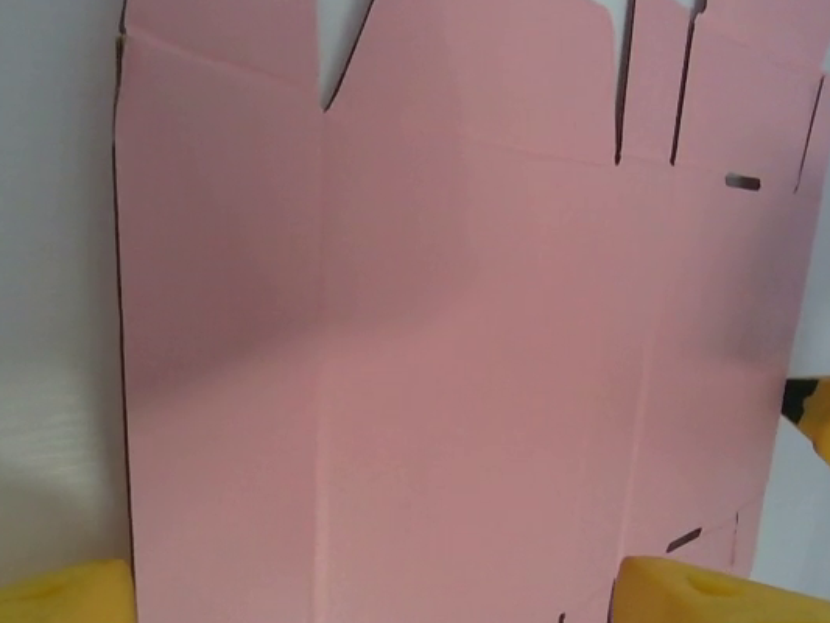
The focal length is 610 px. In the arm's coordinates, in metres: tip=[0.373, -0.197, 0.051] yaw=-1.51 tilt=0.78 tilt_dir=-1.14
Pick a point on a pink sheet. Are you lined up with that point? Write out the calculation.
Pink sheet: at (455, 360)
Where the gripper would land, going straight down: (290, 529)
Offset right in the picture ≈ 0.044 m
Offset up in the picture ≈ 0.025 m
Picture right, in the arm's axes = (cos(yaw), sin(yaw)) = (cos(-1.51), sin(-1.51)) = (0.061, -0.998)
Picture up, in the arm's axes = (-sin(yaw), cos(yaw)) = (0.998, 0.061)
Move = offset right × picture right + offset up × picture up = 0.044 × (0.061, -0.998) + 0.025 × (0.998, 0.061) = (0.028, -0.042) m
Target = tip + move = (0.373, -0.197) + (0.028, -0.042) = (0.401, -0.239) m
Distance to move = √(0.028² + (-0.042)²) = 0.050 m
Lined up (within 0.02 m)? 0.050 ≥ 0.02, so no
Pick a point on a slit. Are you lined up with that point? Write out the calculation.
Slit: at (693, 535)
Where the gripper would land, going straight down: (290, 529)
Offset right in the picture ≈ 0.219 m
Offset up in the picture ≈ -0.080 m
Picture right, in the arm's axes = (cos(yaw), sin(yaw)) = (cos(-1.51), sin(-1.51)) = (0.061, -0.998)
Picture up, in the arm's axes = (-sin(yaw), cos(yaw)) = (0.998, 0.061)
Move = offset right × picture right + offset up × picture up = 0.219 × (0.061, -0.998) + (-0.080) × (0.998, 0.061) = (-0.066, -0.223) m
Target = tip + move = (0.373, -0.197) + (-0.066, -0.223) = (0.307, -0.420) m
Distance to move = √((-0.066)² + (-0.223)²) = 0.233 m
Lined up (within 0.02 m)? 0.233 ≥ 0.02, so no
